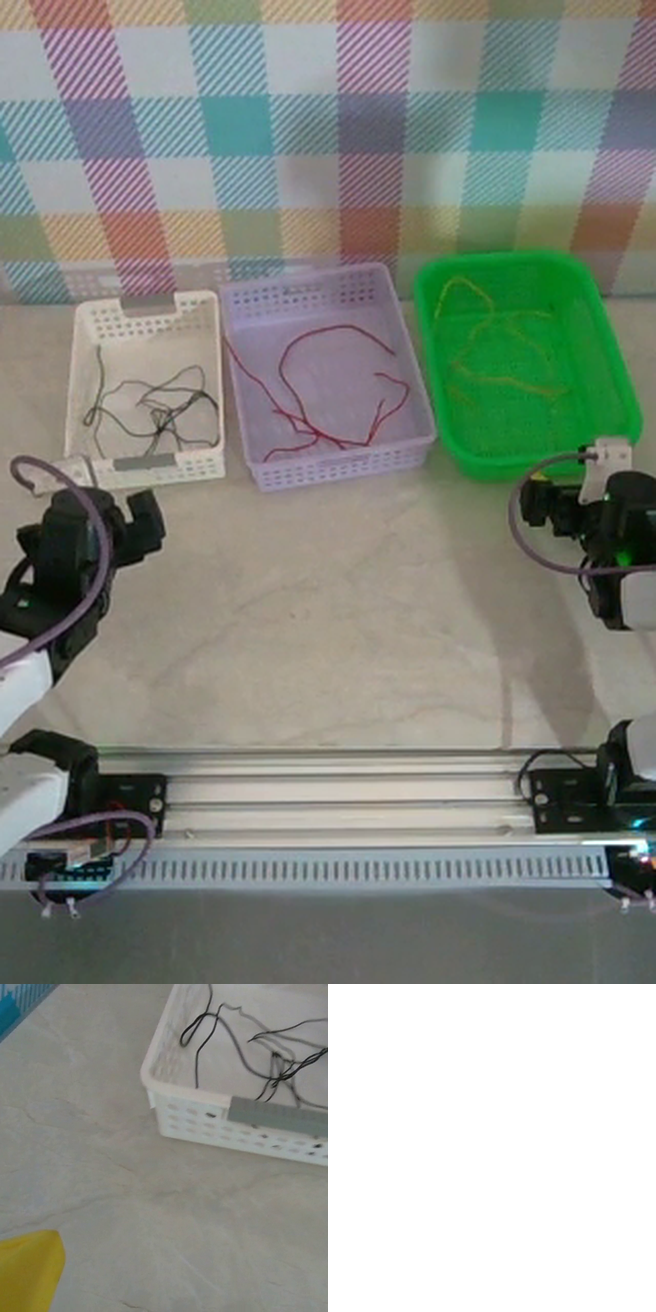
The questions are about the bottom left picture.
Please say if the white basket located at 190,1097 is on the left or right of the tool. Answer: left
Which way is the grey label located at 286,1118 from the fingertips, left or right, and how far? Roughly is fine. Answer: 2 in to the right
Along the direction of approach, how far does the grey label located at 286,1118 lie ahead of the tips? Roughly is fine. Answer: 4 in
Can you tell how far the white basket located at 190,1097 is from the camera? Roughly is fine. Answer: 8 in
